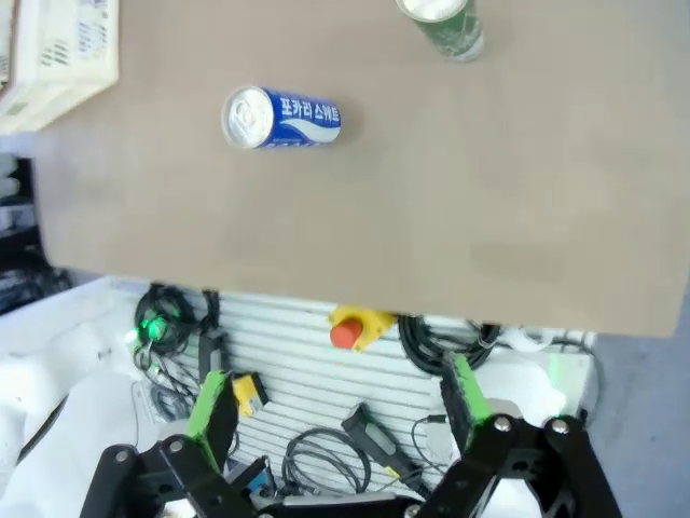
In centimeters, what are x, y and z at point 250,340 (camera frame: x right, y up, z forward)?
(-18.3, -14.0, 72.1)

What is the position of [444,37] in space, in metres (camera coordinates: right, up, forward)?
(0.075, 0.175, 0.249)

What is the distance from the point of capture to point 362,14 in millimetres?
354

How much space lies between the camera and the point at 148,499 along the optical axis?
0.275 ft

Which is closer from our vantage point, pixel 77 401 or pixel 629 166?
pixel 629 166

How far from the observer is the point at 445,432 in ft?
1.880

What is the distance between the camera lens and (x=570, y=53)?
28.6 cm

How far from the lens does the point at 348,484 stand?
0.718 m

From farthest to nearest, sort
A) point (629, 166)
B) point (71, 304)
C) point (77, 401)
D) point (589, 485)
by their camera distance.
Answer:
1. point (71, 304)
2. point (77, 401)
3. point (629, 166)
4. point (589, 485)

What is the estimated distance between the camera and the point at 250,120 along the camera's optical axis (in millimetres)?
294

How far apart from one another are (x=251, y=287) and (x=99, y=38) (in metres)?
0.483

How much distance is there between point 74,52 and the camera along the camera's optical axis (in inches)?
16.46

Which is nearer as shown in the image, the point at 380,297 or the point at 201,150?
the point at 380,297

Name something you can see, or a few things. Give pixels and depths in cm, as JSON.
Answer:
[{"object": "Shopping basket", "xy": [54, 59], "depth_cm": 38.8}, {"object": "green can", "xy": [447, 27], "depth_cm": 22.7}]

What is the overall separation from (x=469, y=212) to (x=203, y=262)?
0.368 metres

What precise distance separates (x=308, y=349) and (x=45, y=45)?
667mm

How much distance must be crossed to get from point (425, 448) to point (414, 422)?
2.39 inches

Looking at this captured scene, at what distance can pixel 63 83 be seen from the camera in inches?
16.86
